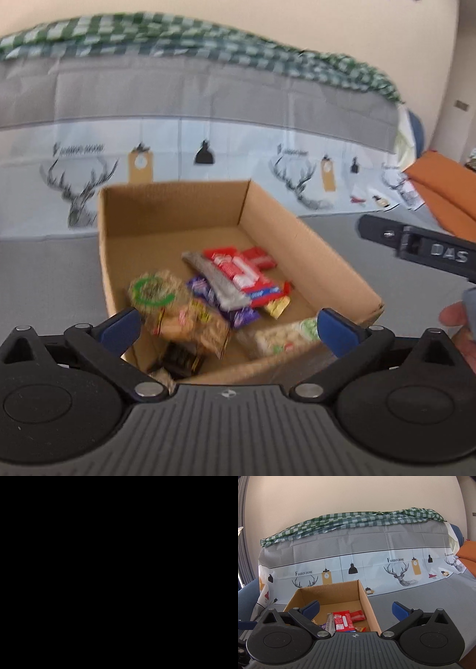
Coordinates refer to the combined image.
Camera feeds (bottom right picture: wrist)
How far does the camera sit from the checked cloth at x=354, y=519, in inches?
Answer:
Around 26.1 inches.
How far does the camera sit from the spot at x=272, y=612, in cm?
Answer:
7.2 centimeters from the camera.
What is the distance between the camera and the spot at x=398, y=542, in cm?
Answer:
I'd estimate 71.1 centimeters.
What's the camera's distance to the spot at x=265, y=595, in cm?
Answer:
I'd estimate 49.3 centimeters.
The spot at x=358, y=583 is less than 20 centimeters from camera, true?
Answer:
No
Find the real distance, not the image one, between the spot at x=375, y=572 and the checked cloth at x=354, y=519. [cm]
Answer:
Straight line: 37.6 centimeters.
